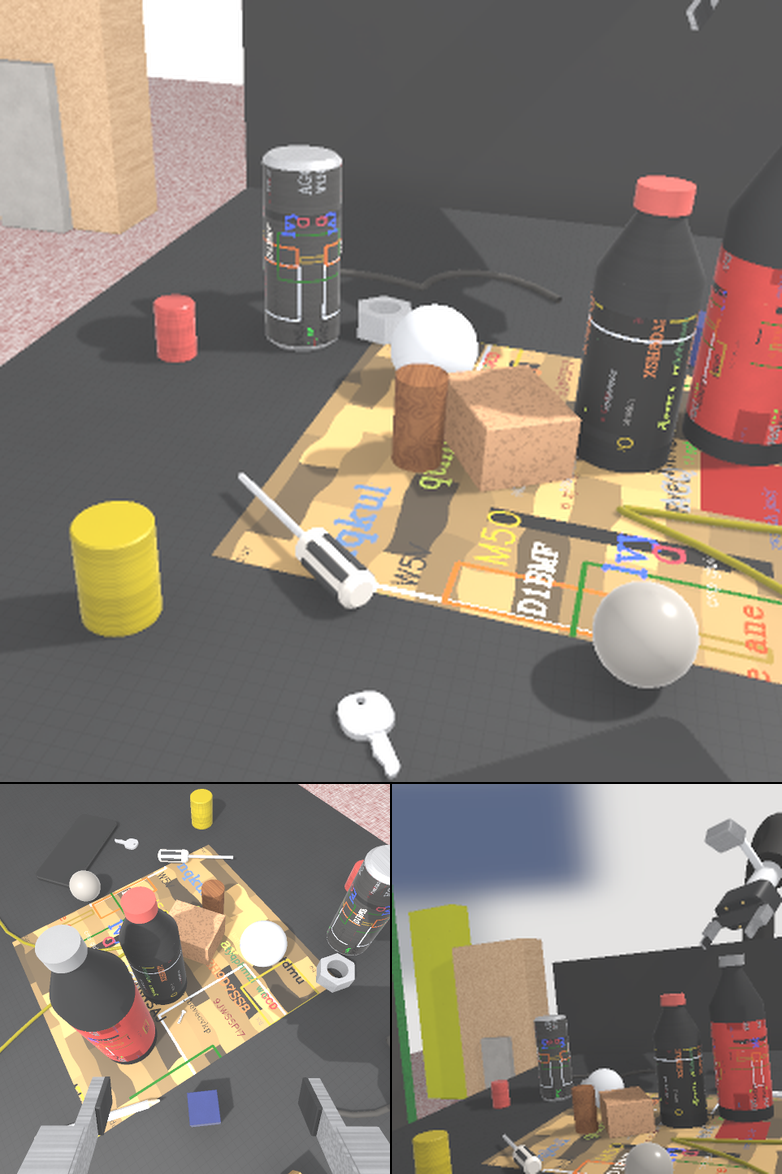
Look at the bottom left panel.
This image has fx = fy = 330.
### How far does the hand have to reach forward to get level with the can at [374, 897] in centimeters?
22 centimeters

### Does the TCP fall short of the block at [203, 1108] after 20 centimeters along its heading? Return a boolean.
False

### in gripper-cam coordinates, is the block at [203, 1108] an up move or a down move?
Down

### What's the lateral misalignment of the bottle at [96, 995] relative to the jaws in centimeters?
7 centimeters to the left

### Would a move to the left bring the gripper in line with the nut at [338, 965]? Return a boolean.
False

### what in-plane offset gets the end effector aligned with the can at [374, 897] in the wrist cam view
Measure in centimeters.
18 centimeters to the right and 4 centimeters up

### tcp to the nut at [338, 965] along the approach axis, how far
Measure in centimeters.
27 centimeters

